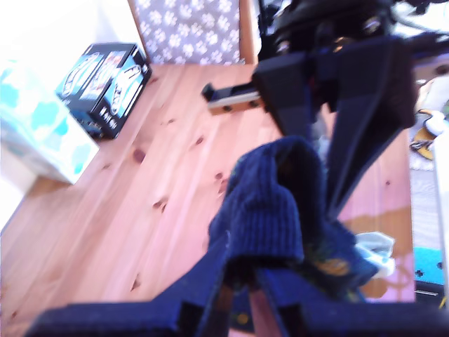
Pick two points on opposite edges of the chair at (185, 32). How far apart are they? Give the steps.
Physical size ≈ 31.0 cm
Endpoints: (139, 32), (252, 32)
Apparent size = 252 - 139 = 113 px
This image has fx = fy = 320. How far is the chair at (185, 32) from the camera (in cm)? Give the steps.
Distance = focal length · physical size / apparent size = 320 · 31.0 / 113 = 87.8 cm
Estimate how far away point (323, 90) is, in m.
0.173
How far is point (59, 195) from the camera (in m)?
0.661
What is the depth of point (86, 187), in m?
0.660
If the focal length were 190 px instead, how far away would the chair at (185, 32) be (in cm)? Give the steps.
Distance = focal length · physical size / apparent size = 190 · 31.0 / 113 = 52.1 cm
